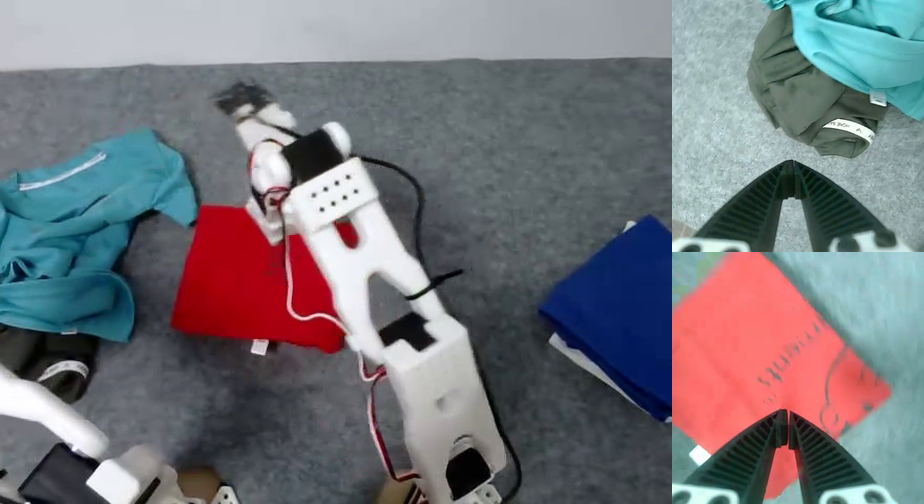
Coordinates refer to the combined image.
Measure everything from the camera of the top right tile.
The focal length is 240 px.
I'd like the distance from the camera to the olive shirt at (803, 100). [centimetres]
~20.5 centimetres
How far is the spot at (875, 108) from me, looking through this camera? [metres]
~0.216 metres
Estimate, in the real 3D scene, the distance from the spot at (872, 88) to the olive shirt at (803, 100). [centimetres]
~5.9 centimetres
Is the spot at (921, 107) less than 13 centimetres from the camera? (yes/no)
no
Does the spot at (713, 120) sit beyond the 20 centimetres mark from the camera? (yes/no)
yes
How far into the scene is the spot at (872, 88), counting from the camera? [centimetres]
~20.0 centimetres
